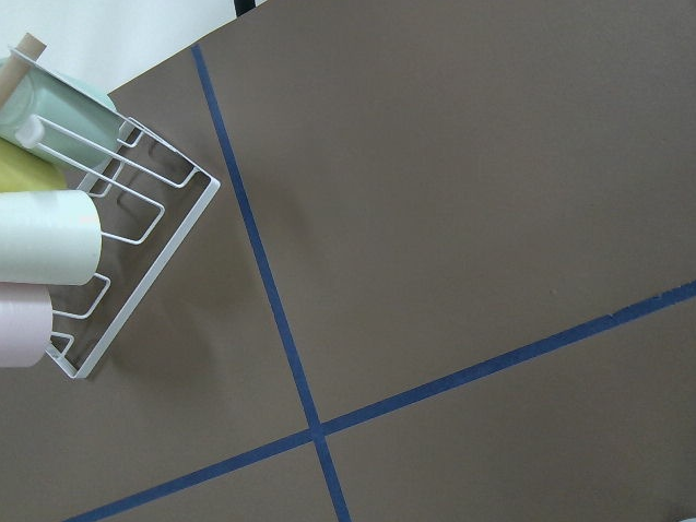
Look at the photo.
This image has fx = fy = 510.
Length of the straight line joining the surface at 328,280 and the surface at 445,484 (mm)? Return JSON.
Answer:
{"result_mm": 178}
How far does the surface at 435,213 lie from the point of view of this shot (mm)? Return JSON.
Answer:
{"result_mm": 405}
Let me know the depth of the surface at 445,484. Use mm. Return JSON.
Answer:
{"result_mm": 363}
How far into the scene is the surface at 663,312, counting from the camera (mm)? Return JSON.
Answer:
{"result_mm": 343}
Which has the lower depth value, the surface at 497,424 or the surface at 382,62? Return JSON.
Answer:
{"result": "surface at 497,424"}
300 millimetres: is the surface at 328,280 farther than that from the camera? Return JSON.
Answer:
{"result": true}
